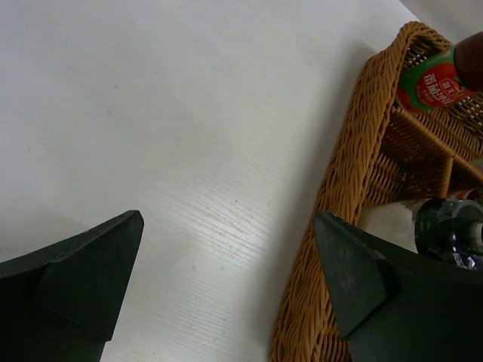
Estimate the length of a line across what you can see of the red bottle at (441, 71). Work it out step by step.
Actual size ≈ 4.9 cm
Endpoints: (434, 56), (455, 100)
Apparent size = √((455 − 434)² + (100 − 56)²) = 49 px
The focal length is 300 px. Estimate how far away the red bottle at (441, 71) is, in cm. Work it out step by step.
Depth = focal length × actual size ÷ apparent size = 300 × 4.9 ÷ 49 = 30.0 cm
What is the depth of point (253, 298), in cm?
25.9
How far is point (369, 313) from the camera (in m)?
0.087
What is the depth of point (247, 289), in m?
0.258
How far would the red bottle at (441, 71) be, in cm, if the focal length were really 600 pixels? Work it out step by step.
Depth = focal length × actual size ÷ apparent size = 600 × 4.9 ÷ 49 = 60.0 cm
